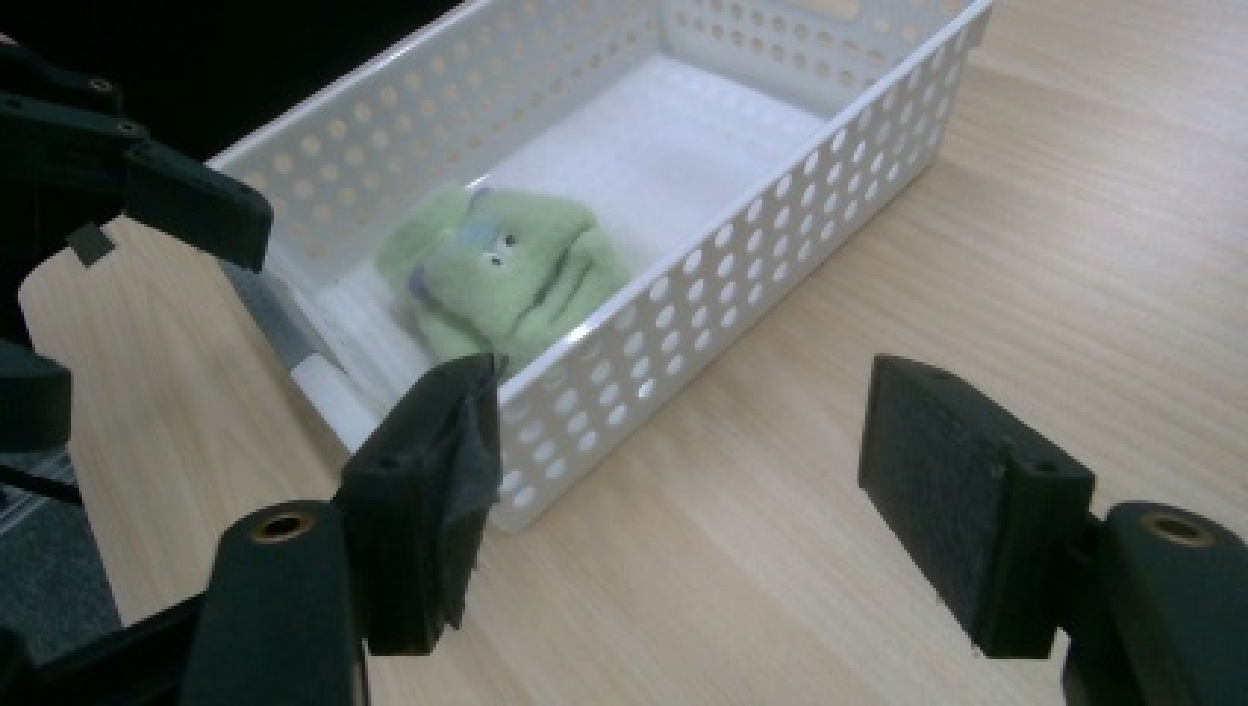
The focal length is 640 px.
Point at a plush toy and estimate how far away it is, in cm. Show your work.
Position in the image: (501, 257)
Opposite edges: (418, 325), (577, 203)
Span in pixels = √((577 - 418)² + (325 - 203)²) = 200 px
Actual span ≈ 8.7 cm
Depth = focal length · actual span / span in pixels = 640 · 8.7 / 200 = 27.8 cm
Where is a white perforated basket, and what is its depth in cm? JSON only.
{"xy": [734, 119], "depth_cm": 35.6}
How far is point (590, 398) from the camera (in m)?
0.216
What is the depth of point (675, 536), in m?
0.231
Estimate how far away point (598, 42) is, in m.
0.376
